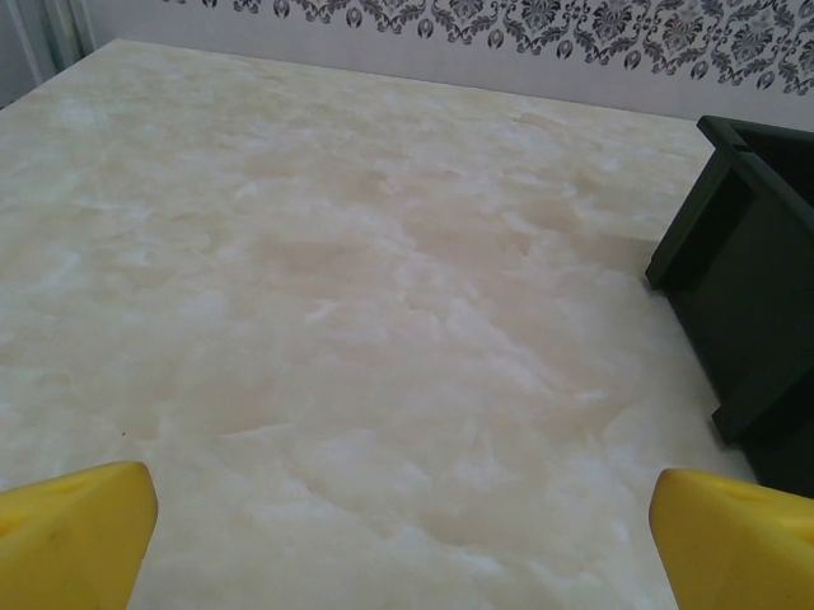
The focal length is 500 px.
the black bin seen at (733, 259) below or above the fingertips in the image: Above.
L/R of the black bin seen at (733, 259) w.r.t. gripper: Right.
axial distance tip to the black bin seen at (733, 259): 5 in.
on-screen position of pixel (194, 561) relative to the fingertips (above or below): Below.
